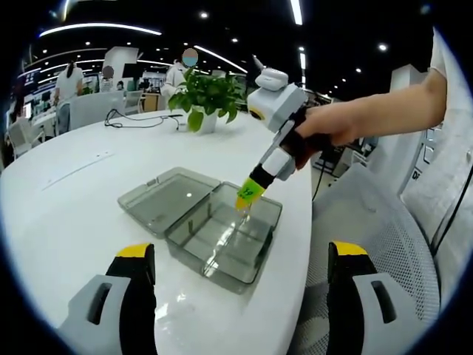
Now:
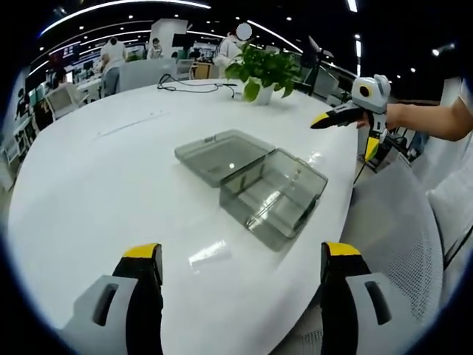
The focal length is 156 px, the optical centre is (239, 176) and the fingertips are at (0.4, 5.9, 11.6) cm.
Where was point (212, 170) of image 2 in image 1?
[156, 219]
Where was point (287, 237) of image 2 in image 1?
[247, 283]
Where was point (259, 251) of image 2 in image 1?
[221, 297]
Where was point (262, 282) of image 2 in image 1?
[233, 327]
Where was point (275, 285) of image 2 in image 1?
[246, 329]
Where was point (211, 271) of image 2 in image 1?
[178, 326]
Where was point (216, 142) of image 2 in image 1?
[159, 184]
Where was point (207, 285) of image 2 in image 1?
[178, 339]
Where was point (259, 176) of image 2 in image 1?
[208, 216]
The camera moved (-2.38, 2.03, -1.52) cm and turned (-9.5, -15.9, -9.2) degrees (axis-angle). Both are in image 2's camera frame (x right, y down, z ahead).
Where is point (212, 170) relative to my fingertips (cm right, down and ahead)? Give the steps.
Same point in image 1: (156, 219)
Lens distortion: too large to triangulate
Depth: about 24.4 cm
Right of the camera: about -4.4 cm
Down from the camera: about -1.0 cm
From the fingertips = (right, down, depth) - fingertips = (-4.4, -1.0, 24.4) - (0.4, 5.9, 11.6) = (-4.8, -6.9, 12.8) cm
If I closed now, would that point be between the fingertips? no
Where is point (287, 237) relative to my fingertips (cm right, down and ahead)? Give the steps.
Same point in image 1: (247, 283)
Lens distortion: too large to triangulate
Depth: about 15.6 cm
Right of the camera: about 5.2 cm
Down from the camera: about 6.7 cm
From the fingertips = (right, down, depth) - fingertips = (5.2, 6.7, 15.6) - (0.4, 5.9, 11.6) = (4.8, 0.8, 4.0) cm
If I closed now, would that point be between the fingertips? no
